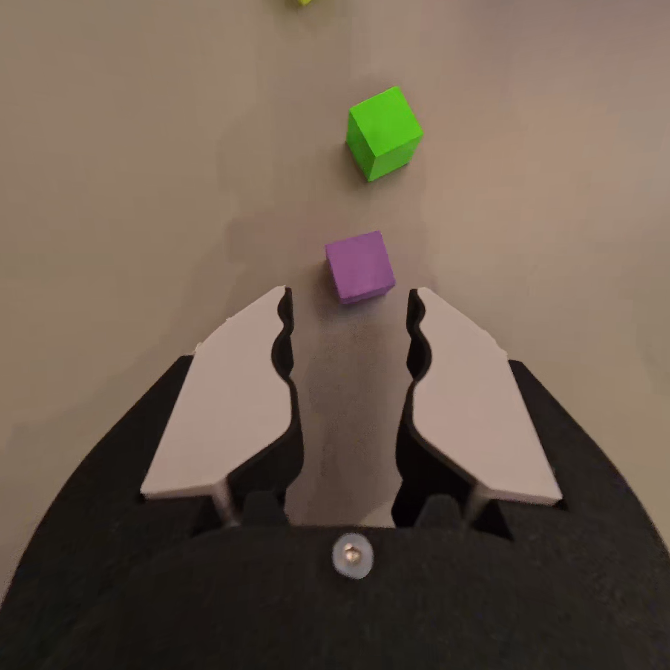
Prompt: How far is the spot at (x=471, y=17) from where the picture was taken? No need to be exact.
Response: around 0.17 m

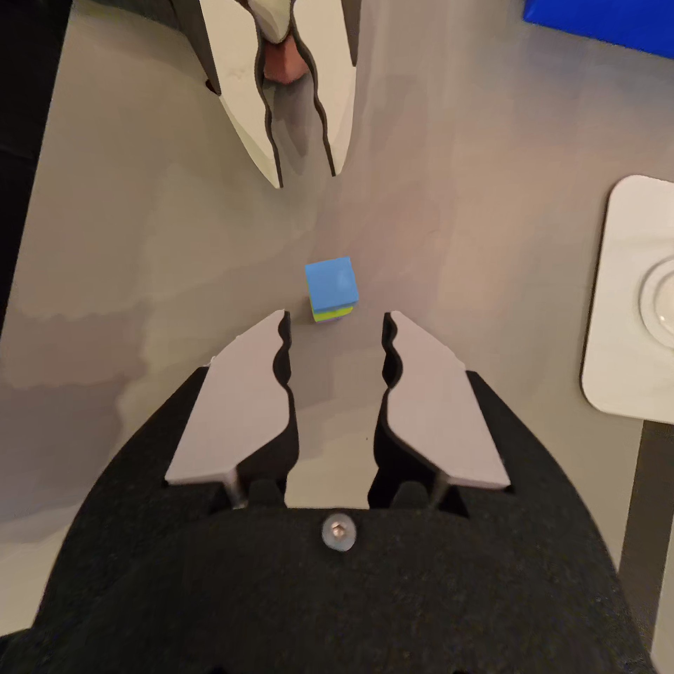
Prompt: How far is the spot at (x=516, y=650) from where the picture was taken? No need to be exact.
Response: around 0.04 m

